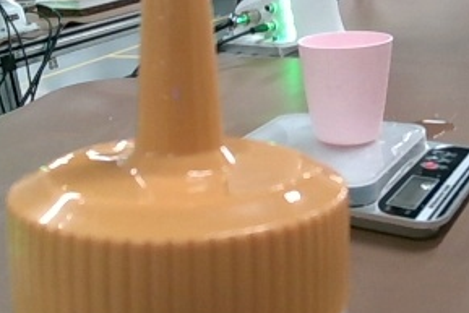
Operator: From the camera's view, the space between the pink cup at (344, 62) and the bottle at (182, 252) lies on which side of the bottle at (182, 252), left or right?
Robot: Right
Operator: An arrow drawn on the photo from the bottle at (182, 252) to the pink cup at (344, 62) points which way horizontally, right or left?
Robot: Right
